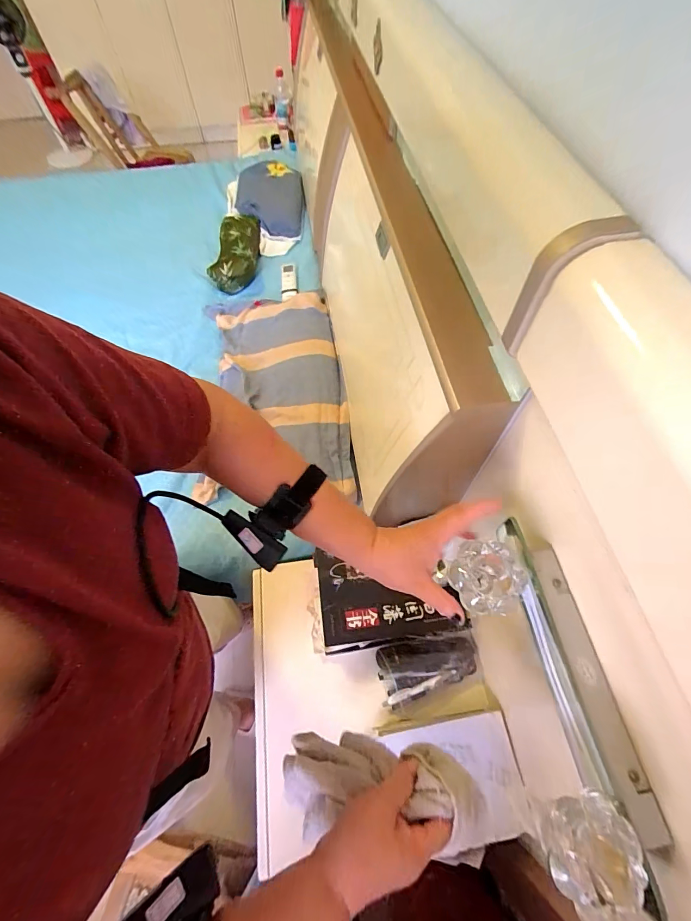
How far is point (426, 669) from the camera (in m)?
0.663
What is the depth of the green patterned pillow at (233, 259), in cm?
124.2
